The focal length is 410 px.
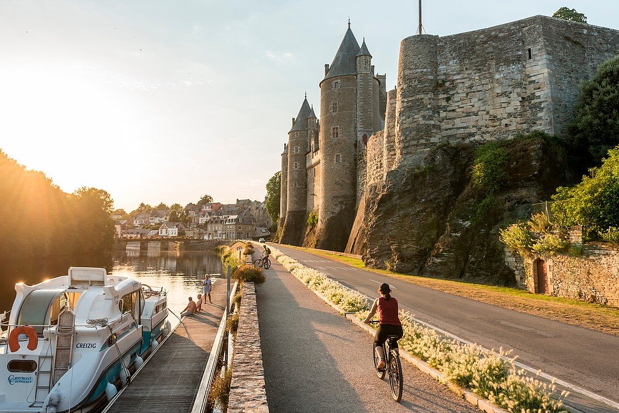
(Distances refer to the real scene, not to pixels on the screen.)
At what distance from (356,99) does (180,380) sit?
145 ft

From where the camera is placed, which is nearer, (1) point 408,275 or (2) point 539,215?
(2) point 539,215

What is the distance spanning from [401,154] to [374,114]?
23.9 metres

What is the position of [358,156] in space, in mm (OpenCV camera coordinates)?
(5923, -6081, 49567)

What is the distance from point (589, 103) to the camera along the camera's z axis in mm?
23406

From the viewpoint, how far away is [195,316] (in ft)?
63.1

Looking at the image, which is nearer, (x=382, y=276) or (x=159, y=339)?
(x=159, y=339)

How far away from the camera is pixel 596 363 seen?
8031mm

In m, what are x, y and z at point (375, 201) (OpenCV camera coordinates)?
(4.71, -0.39, 29.05)

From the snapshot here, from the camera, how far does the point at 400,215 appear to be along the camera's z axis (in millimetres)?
26049

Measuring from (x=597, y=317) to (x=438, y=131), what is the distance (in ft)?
57.1

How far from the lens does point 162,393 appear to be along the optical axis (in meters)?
9.81

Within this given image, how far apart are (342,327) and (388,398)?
493cm

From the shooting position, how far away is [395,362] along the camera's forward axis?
6.17m

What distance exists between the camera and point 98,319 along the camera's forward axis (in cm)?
975

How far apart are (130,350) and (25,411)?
126 inches

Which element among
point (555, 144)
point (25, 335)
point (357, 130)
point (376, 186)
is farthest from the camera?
point (357, 130)

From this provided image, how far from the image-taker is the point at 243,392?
6.06m

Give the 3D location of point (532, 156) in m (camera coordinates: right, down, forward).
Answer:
(12.20, -2.74, 22.59)

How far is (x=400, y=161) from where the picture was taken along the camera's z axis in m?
28.3

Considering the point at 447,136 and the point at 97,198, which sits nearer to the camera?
the point at 447,136

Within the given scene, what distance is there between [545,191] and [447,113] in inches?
335

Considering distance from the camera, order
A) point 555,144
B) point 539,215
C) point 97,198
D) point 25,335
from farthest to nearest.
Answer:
point 97,198, point 555,144, point 539,215, point 25,335
